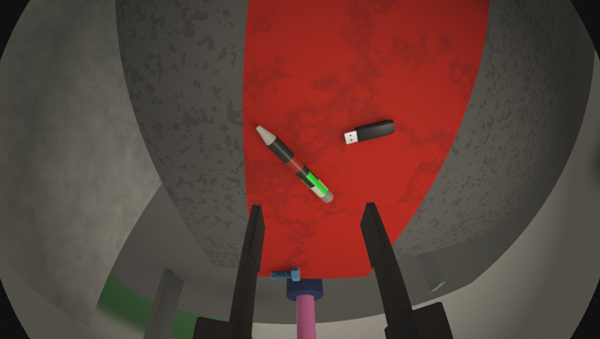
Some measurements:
<question>how far is the bolt in front of gripper along the direction its pointing
In cm, please. Roughly is fine. Digits only.</question>
<answer>8</answer>
<question>how far is the marker in front of gripper along the direction its pointing
In cm, please. Roughly is fine. Digits only.</question>
<answer>8</answer>
<question>how far is the plug in front of gripper along the direction its pointing
In cm, please. Roughly is fine. Digits only.</question>
<answer>8</answer>
<question>how far is the spot at pixel [346, 75] in front of gripper along the direction its pointing
In cm, please. Roughly is fine. Digits only.</question>
<answer>9</answer>
<question>how far is the spot at pixel [264, 212] in front of gripper along the direction its pointing
In cm, please. Roughly is fine. Digits only.</question>
<answer>9</answer>
